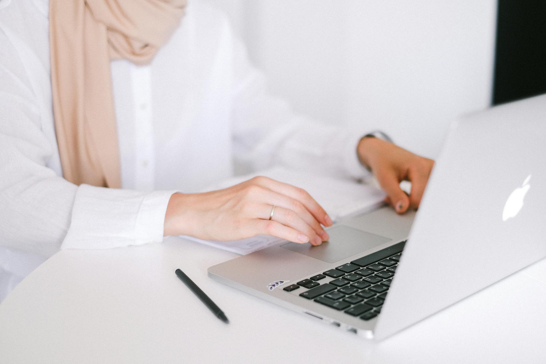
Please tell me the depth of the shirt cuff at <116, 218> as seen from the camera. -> I'd estimate 107.0cm.
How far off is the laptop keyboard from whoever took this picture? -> Somewhere near 91.1cm.
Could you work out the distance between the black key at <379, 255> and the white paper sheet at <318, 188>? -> It comes to 32.4cm.
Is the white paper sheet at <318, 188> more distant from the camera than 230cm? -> No
